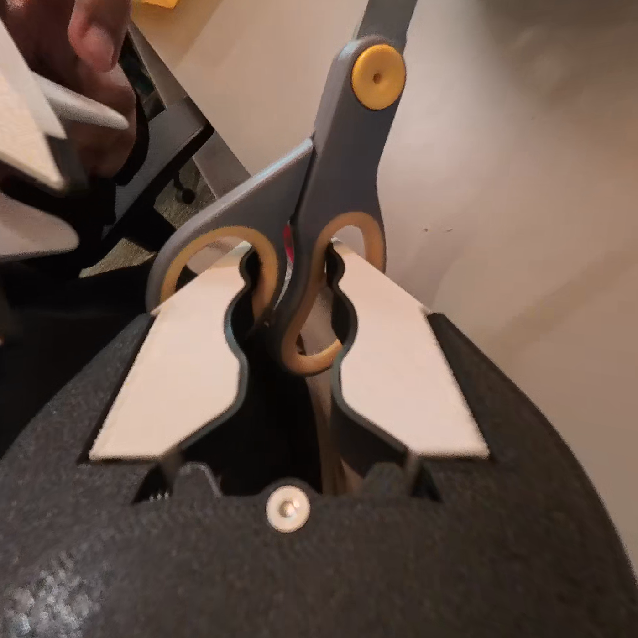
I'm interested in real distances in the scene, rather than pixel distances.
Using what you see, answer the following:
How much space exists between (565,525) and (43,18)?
219 mm

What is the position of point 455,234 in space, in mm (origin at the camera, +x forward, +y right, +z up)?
(172, 63, 41)

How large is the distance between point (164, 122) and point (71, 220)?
10.15 inches

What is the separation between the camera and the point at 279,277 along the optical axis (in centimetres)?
12.6

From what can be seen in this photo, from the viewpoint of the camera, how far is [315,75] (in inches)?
9.05

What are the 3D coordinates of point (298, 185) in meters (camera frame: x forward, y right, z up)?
(0.112, -0.007, 0.043)

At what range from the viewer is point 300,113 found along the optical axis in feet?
0.752

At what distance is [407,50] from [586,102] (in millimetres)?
100

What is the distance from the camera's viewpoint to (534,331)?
152mm

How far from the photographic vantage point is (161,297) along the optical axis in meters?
0.111

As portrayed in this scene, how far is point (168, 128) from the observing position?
37.1 centimetres

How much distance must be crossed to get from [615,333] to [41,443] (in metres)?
0.174

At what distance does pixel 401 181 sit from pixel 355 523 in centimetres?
17.2

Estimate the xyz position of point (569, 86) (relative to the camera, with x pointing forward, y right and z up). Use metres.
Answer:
(0.159, 0.112, 0.105)

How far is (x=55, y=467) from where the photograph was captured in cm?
6.2

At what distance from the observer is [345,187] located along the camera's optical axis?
0.116 metres

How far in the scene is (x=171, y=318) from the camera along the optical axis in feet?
0.302
